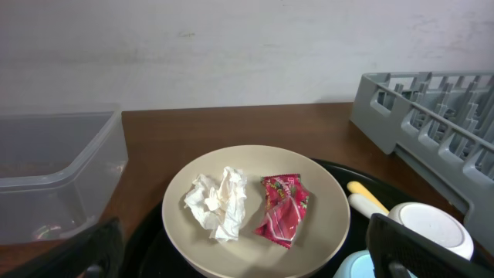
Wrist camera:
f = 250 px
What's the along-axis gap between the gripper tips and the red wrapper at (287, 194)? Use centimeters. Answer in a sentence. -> Moving straight along its axis, the tool tip reaches the level of the red wrapper at (287, 194) after 17.3 centimeters.
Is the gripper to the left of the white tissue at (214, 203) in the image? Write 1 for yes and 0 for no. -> 0
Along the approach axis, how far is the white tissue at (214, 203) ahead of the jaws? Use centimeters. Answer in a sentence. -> Looking down the gripper's axis, the fingertips are behind the white tissue at (214, 203) by 15.0 centimeters.
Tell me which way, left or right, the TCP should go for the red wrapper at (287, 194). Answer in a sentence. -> In this image, the red wrapper at (287, 194) sits on the gripper's right.
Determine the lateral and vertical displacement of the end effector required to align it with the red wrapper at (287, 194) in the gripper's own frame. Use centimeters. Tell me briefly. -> You'd move 4.7 centimeters right and 12.1 centimeters down.
